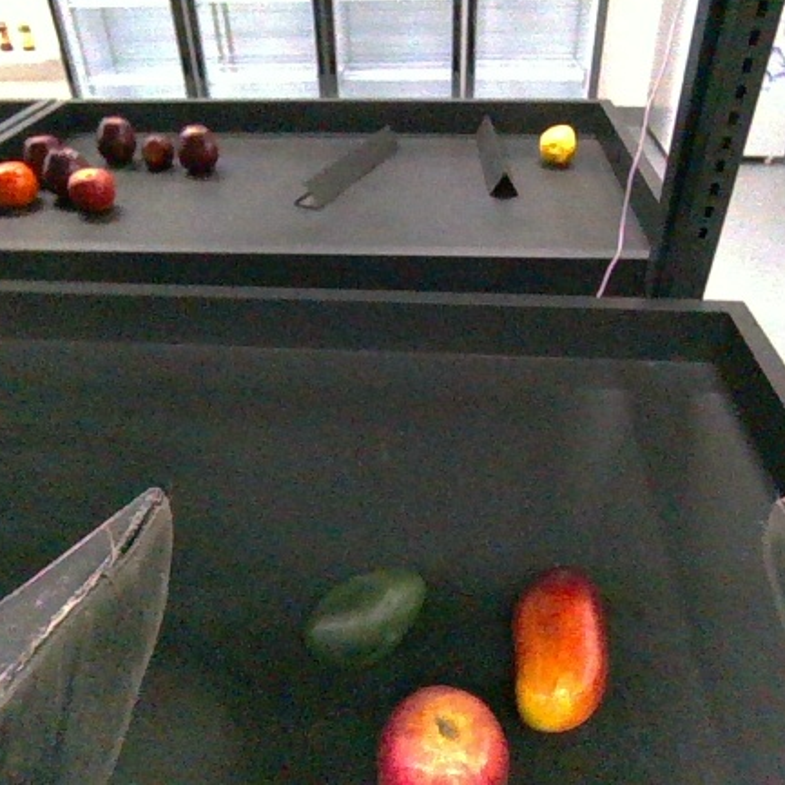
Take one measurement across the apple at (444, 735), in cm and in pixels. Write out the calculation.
Physical size ≈ 7.2 cm
Opposite edges: (383, 735), (504, 735)
Size in pixels = 504 − 383 = 121 px
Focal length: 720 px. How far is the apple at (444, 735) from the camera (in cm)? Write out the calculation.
Distance = focal length × physical size ÷ size in pixels = 720 × 7.2 ÷ 121 = 42.8 cm
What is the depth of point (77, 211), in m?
1.170
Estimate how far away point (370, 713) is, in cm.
47.6
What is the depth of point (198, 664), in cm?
50.7
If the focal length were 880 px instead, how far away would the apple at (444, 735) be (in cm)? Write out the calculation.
Distance = focal length × physical size ÷ size in pixels = 880 × 7.2 ÷ 121 = 52.4 cm
